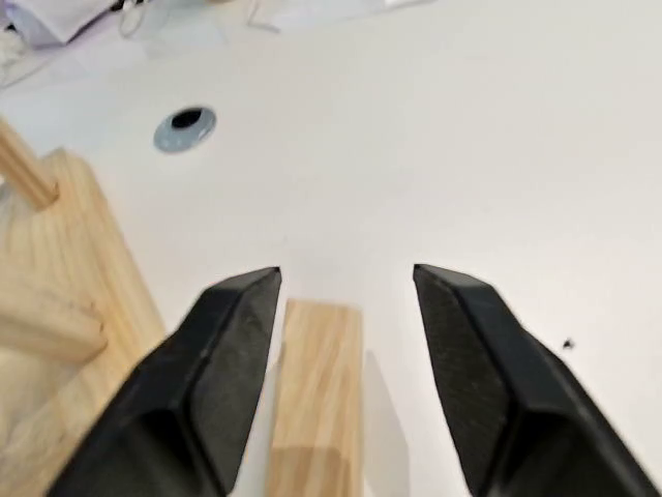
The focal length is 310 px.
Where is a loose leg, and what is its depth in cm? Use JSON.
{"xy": [316, 393], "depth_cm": 12.6}
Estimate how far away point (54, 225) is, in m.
0.213
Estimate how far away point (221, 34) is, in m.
0.351
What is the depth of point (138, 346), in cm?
15.6
